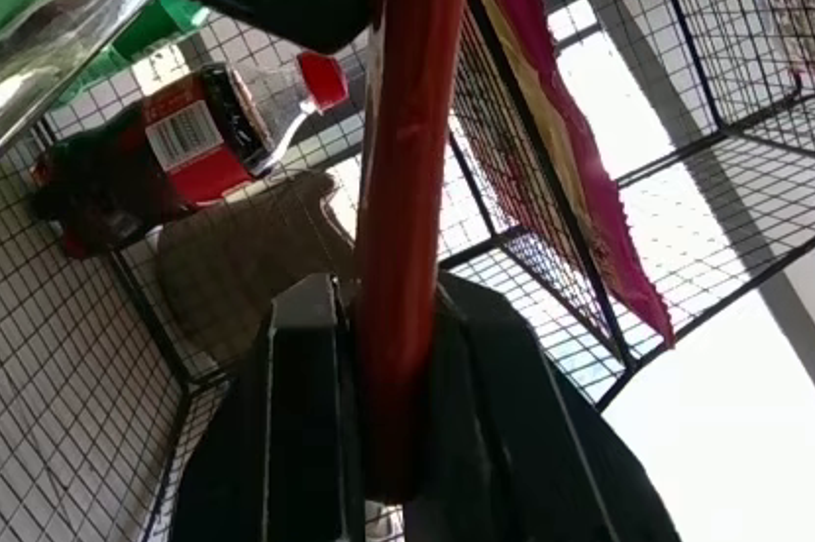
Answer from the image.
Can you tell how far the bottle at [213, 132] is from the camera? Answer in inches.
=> That's 13.4 in.
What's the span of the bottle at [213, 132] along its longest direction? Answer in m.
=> Roughly 0.153 m at its longest.
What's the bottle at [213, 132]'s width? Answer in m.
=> My estimate is 0.056 m.
